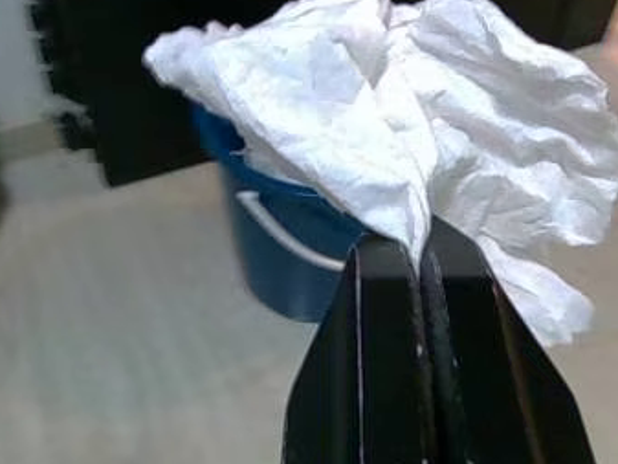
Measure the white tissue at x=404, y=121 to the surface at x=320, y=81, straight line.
Close to 1.5 centimetres.

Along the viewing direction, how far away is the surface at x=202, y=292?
Estimated at 99.2 centimetres.

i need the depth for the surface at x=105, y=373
It's roughly 92.2 centimetres from the lens.

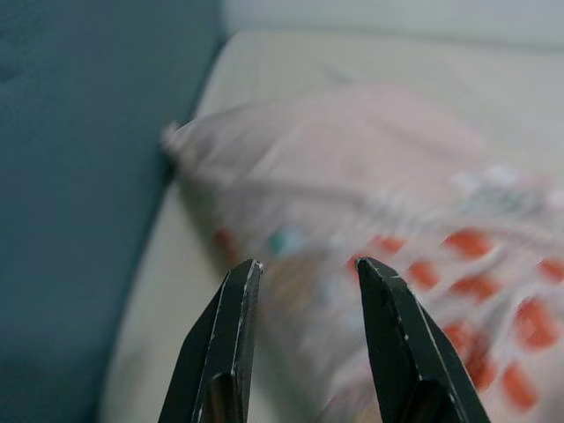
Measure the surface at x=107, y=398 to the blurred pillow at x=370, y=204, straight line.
Close to 33.0 centimetres.

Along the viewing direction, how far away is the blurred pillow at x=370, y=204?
Estimated at 33.1 centimetres.

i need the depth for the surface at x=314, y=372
It's roughly 28.6 centimetres from the lens.

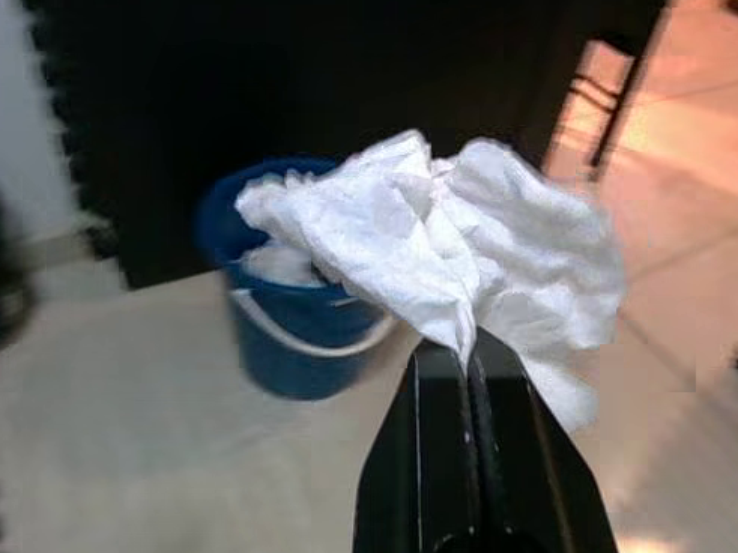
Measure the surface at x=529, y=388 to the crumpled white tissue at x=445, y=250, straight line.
Close to 4.6 centimetres.

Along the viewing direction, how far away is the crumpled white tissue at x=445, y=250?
Estimated at 12.1 centimetres.

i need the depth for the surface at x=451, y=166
It's roughly 14.2 centimetres from the lens.

